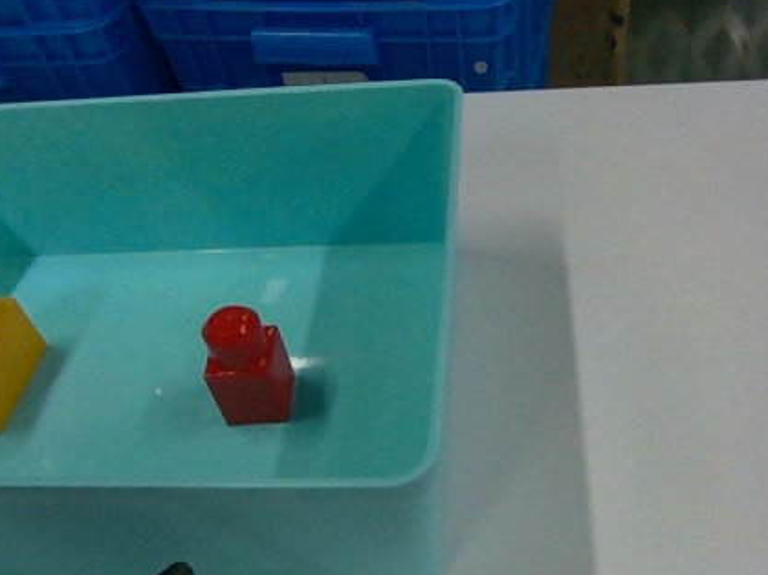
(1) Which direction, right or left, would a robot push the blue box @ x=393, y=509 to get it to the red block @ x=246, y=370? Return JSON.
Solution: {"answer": "left"}
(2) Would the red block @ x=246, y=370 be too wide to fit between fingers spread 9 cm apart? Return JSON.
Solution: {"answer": false}
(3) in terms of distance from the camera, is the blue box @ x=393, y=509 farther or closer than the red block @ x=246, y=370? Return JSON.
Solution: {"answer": "closer"}
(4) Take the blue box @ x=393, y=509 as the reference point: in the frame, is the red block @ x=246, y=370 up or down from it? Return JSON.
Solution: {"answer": "up"}
